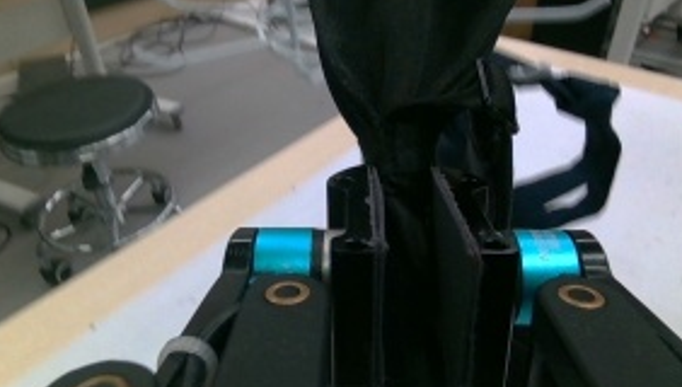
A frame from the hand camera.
- Distance of the black strap at [407, 52] from the lens?
- 0.092 m
- Distance of the surface at [247, 146] from the lens?
- 1.748 m
- Distance of the surface at [622, 42] from the lens?
- 1.971 m
